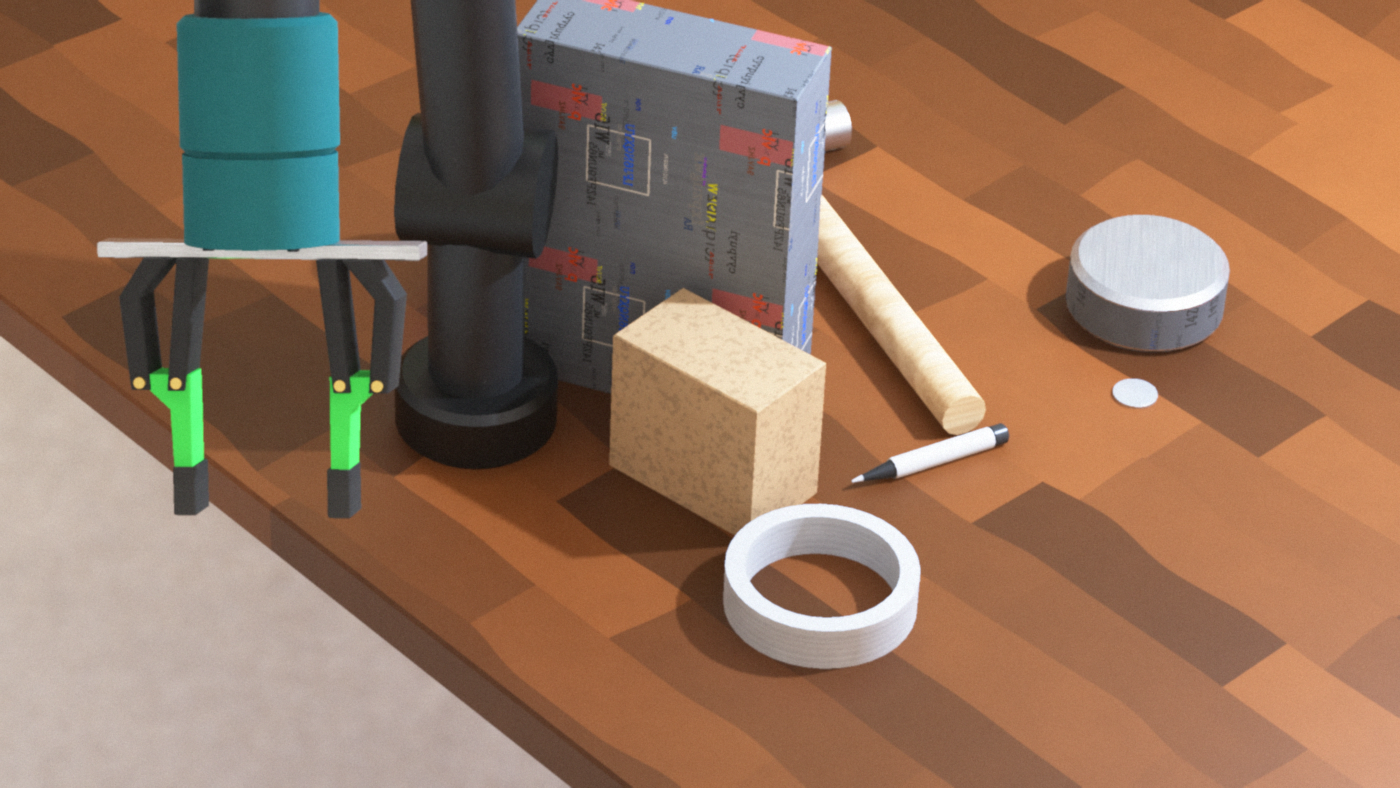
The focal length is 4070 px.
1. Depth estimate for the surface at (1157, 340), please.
About 2.15m from the camera.
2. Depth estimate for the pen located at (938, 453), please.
About 2.07m from the camera.
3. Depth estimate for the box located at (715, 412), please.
About 2.00m from the camera.
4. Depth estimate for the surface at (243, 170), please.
About 1.58m from the camera.
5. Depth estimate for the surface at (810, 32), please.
About 2.40m from the camera.
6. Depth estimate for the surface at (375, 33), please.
About 2.38m from the camera.
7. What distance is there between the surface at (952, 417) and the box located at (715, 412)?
Close to 0.16m.
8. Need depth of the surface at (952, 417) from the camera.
2.09m or so.
